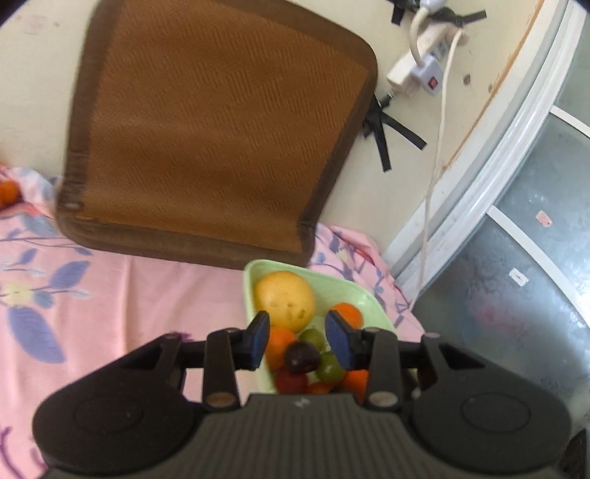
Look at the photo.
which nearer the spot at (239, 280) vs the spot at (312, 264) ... the spot at (239, 280)
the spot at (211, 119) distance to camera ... 28.1 centimeters
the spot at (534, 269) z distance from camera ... 35.4 centimeters
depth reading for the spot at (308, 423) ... 5.1 centimeters
